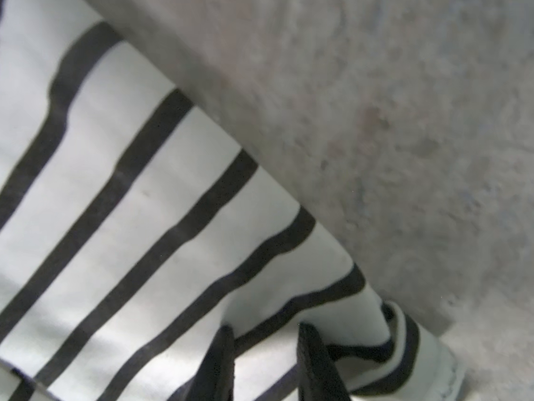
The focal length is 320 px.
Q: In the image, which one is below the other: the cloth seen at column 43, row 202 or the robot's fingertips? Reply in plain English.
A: In the image, the robot's fingertips are below the cloth seen at column 43, row 202.
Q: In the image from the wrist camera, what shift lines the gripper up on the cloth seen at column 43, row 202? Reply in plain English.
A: Go 53 mm left and 44 mm up.
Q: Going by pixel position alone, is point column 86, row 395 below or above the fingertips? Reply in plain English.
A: Point column 86, row 395 appears below the fingertips in the photo.
